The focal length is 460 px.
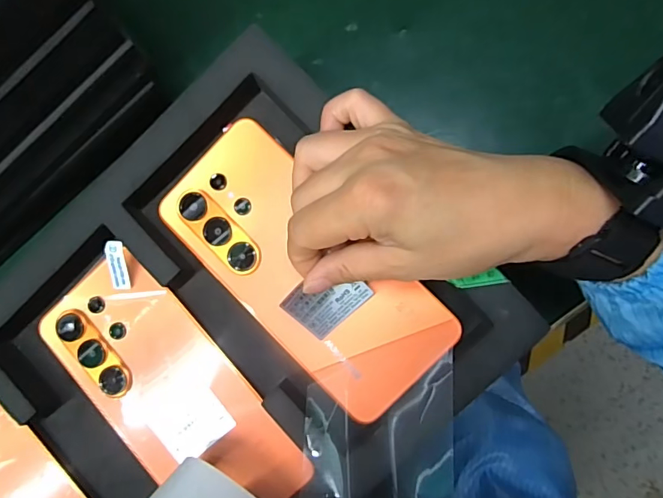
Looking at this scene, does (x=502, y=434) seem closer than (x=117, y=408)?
No

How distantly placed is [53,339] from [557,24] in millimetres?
361

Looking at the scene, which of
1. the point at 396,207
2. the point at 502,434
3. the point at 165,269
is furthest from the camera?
the point at 502,434

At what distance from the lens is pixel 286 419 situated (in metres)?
0.236

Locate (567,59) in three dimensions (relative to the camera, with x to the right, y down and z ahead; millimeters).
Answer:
(144, -115, 301)

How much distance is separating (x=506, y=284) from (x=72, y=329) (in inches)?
9.41

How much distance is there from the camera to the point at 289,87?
0.821 feet

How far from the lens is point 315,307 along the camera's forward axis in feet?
0.805

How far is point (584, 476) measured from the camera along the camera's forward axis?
38.19 inches

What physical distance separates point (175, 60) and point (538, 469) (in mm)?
423

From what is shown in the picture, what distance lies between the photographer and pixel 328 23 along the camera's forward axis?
318mm

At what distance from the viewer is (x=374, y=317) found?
0.250m

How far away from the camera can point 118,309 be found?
26.0 centimetres

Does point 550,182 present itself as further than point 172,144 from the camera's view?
No

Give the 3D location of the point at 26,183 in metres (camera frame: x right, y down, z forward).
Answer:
(-0.187, -0.040, 0.276)

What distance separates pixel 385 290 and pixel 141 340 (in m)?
0.142

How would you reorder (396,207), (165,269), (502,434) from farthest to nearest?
(502,434)
(165,269)
(396,207)

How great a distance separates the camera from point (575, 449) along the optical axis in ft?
3.196

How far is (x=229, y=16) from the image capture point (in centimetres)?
32.0

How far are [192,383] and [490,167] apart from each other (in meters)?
0.189

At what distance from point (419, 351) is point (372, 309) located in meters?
0.033

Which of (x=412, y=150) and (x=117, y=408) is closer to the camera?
(x=412, y=150)

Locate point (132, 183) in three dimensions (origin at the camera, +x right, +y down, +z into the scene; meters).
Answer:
(-0.110, -0.035, 0.250)
